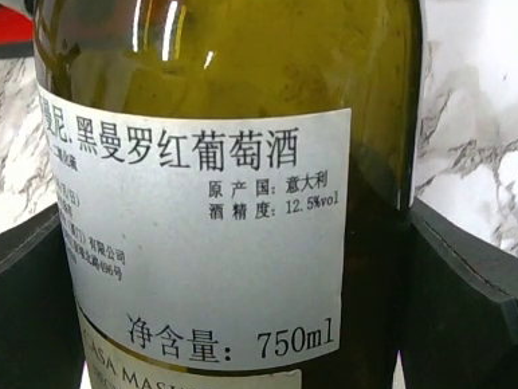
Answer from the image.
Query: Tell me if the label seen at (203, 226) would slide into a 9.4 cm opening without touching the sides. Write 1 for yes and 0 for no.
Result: 1
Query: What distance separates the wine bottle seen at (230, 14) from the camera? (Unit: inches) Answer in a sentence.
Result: The wine bottle seen at (230, 14) is at a depth of 2.8 in.
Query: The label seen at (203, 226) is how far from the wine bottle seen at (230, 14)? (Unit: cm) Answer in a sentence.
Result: Measured point to point, the wine bottle seen at (230, 14) and the label seen at (203, 226) are 3.1 cm apart.
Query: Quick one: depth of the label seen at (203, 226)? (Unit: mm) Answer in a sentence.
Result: In this image, the depth of the label seen at (203, 226) is roughly 78 mm.
